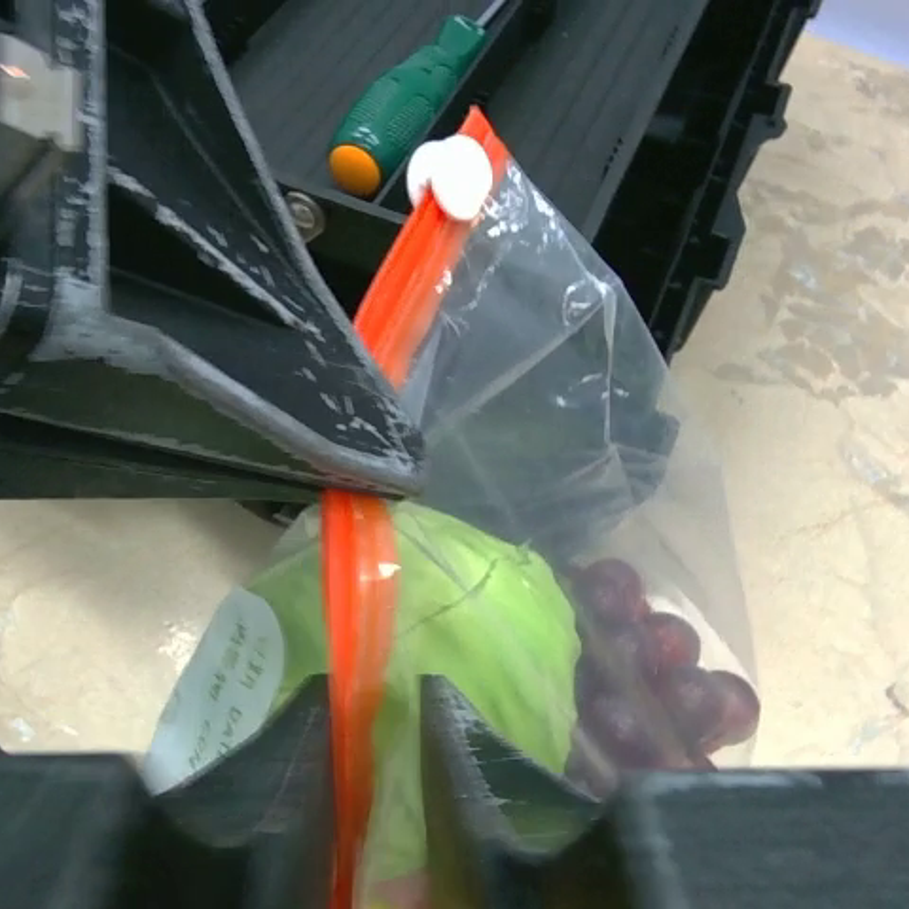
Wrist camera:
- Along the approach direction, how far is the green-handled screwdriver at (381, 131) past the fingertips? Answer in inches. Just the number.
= 6.2
